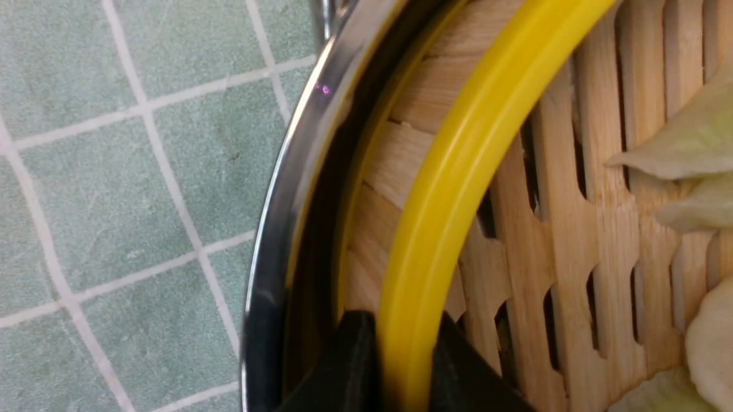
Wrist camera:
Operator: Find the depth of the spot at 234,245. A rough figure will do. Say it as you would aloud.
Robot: Seventeen centimetres
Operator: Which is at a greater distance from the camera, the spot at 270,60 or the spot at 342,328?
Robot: The spot at 270,60
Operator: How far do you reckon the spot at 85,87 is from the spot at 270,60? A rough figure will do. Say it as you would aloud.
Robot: Six centimetres
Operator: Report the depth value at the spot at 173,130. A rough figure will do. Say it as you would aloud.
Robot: Sixteen centimetres
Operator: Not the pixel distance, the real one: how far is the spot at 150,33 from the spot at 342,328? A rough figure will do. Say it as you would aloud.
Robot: Twelve centimetres
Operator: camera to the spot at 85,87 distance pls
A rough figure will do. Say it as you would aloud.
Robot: Sixteen centimetres
